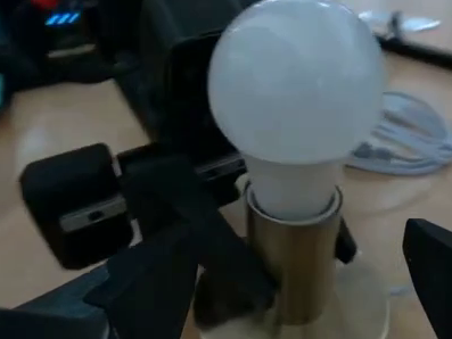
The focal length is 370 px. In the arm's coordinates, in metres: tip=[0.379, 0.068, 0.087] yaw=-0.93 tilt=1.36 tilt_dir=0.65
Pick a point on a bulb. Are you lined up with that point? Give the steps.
Bulb: pixel (294, 77)
Going straight down, the gripper lands: below the image
Error right in the image ≈ 0.000 m
Error up in the image ≈ 0.019 m
Image right, in the arm's axes = (cos(yaw), sin(yaw)) = (cos(-0.93), sin(-0.93)) = (0.598, -0.802)
Image up, in the arm's axes = (-sin(yaw), cos(yaw)) = (0.802, 0.598)
Move = error right * image right + error up * image up = 0.000 * (0.598, -0.802) + 0.019 * (0.802, 0.598) = (0.015, 0.011) m
Target = tip + move = (0.379, 0.068) + (0.015, 0.011) = (0.394, 0.079) m
Length of the move = sqrt(0.015^2 + 0.011^2) = 0.019 m
Lined up (within 0.02 m)? 0.019 < 0.02, so yes
